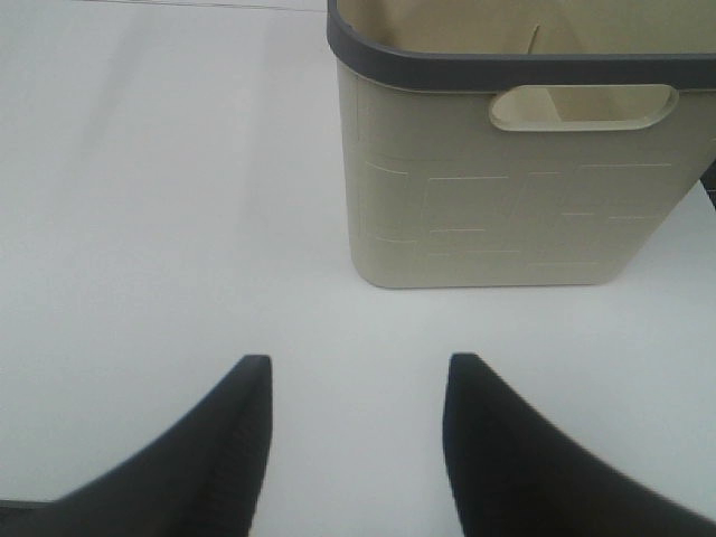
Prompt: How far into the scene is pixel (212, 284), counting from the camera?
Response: 16.3 in

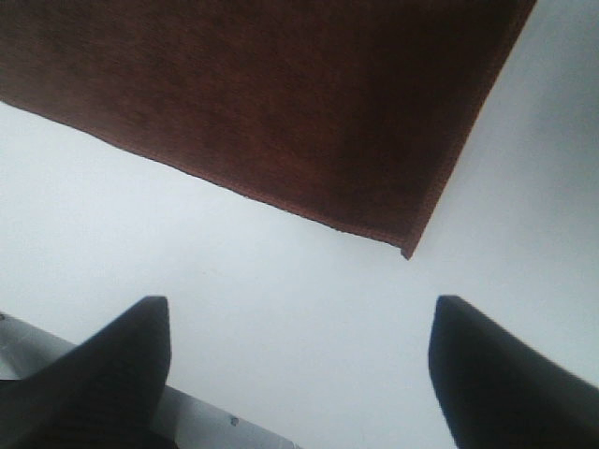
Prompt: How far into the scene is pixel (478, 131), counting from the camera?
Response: 7.7 in

